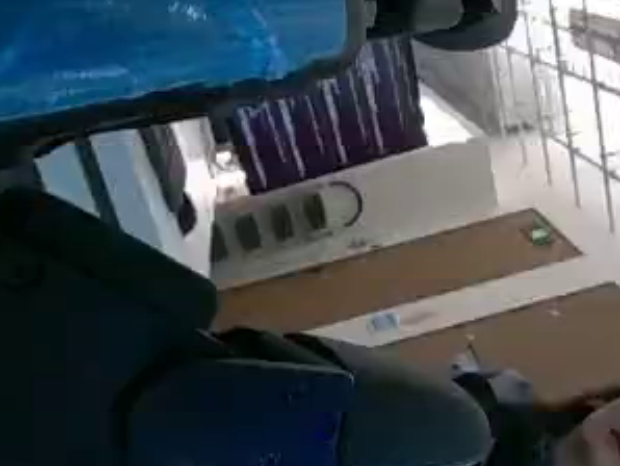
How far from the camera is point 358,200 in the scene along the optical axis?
472.9 cm

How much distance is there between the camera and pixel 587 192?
4718 mm

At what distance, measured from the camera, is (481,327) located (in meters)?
3.643

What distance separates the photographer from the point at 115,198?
1118 millimetres

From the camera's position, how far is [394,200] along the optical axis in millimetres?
4740

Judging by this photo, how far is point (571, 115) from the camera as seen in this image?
4.808 meters
